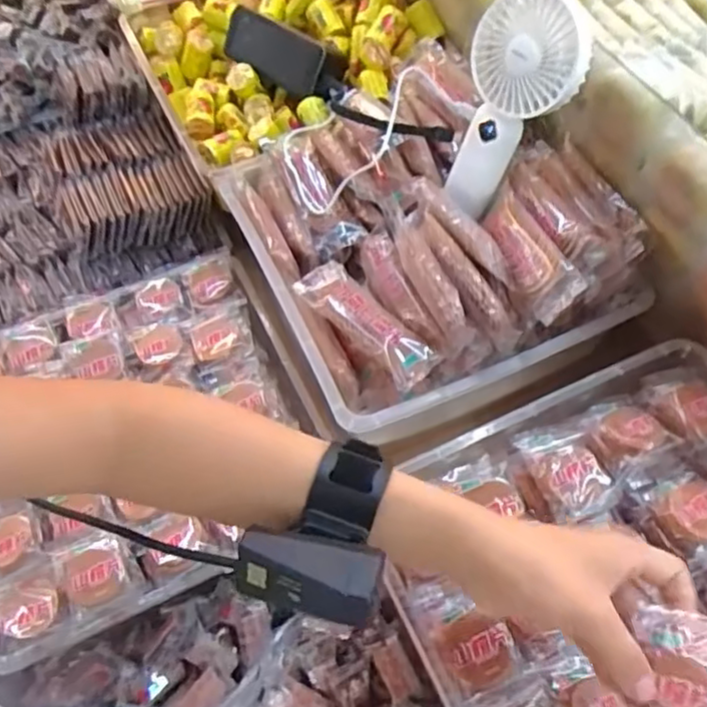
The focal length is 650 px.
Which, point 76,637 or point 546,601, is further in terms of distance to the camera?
point 76,637

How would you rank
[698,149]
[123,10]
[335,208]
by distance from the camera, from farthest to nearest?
1. [123,10]
2. [335,208]
3. [698,149]

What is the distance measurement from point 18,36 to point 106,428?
27.11 inches

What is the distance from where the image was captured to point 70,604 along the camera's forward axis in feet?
1.550

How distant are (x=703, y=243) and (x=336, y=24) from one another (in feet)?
1.421

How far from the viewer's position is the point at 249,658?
487mm

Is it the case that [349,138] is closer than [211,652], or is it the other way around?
[211,652]

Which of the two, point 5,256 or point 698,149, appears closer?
point 698,149

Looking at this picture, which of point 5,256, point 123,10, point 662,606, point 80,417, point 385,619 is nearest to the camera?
point 80,417

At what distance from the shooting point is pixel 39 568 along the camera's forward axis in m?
0.487

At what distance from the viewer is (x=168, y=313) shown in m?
0.629

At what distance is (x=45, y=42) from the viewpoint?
0.772 metres

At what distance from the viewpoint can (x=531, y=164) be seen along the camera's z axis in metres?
0.563

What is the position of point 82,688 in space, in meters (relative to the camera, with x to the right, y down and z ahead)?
(-0.198, 0.245, 0.477)

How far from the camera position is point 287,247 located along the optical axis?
0.566 meters

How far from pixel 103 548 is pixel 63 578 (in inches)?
1.31

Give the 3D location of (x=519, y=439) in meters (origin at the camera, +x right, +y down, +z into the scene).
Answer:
(0.122, 0.063, 0.481)

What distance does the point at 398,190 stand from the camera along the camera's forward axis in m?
0.573

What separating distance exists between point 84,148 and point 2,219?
114 mm

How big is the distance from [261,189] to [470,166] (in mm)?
192

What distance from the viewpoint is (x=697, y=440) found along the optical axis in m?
0.469

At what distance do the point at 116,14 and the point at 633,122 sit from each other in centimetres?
60.2

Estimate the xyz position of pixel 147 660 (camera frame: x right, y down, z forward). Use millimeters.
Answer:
(-152, 227, 482)
